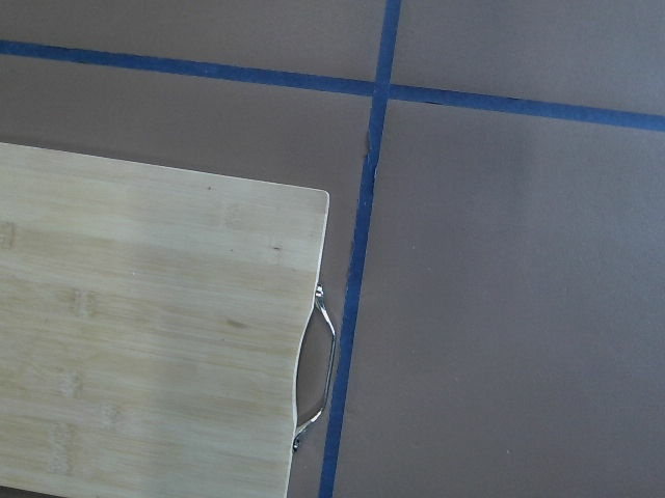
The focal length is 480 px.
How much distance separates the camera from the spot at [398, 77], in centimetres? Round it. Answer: 33 cm
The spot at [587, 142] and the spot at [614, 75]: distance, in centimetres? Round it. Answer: 5 cm
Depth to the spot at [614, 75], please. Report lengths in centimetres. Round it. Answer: 33 cm
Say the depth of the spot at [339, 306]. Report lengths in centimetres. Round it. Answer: 34 cm
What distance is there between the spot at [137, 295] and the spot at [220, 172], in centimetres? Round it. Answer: 10 cm
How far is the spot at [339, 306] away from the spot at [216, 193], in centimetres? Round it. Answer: 12 cm
